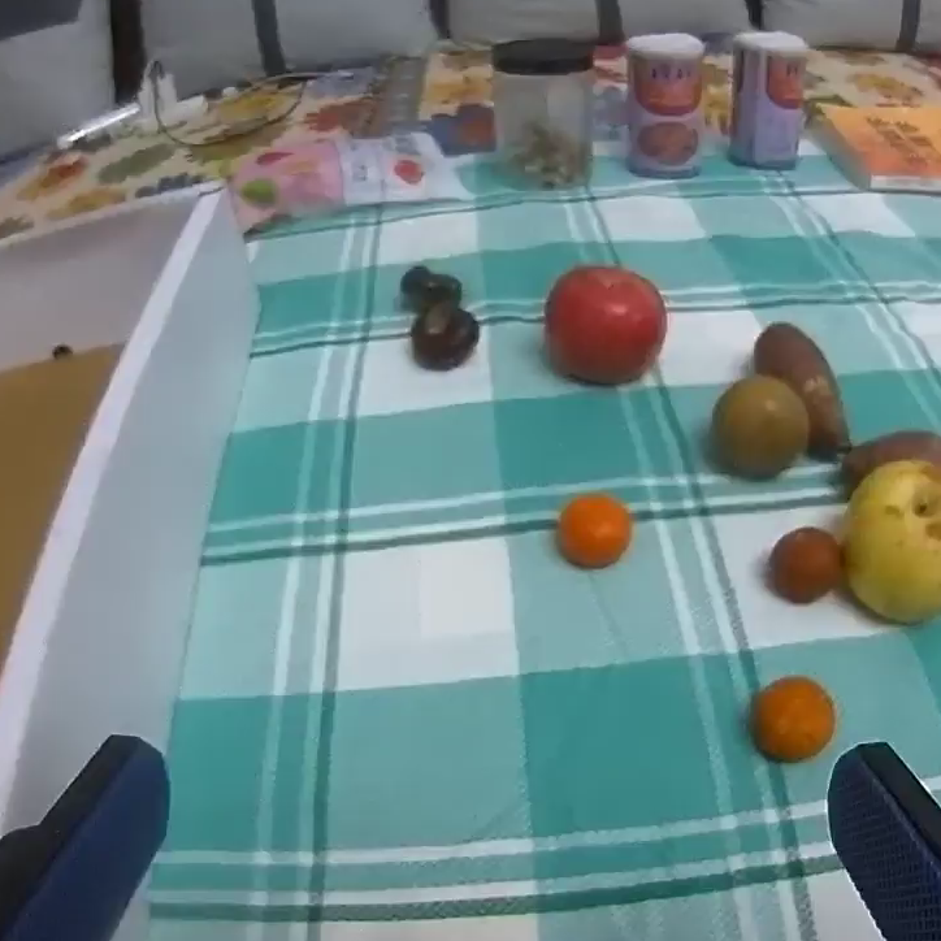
Q: Which horizontal direction in the image must a gripper holding the green-brown round fruit at (760, 421) go to deliver it to the red apple, right or left?
A: left
Q: Scanning the image from right to left, is the red apple passed before the green-brown round fruit at (760, 421)?
A: no
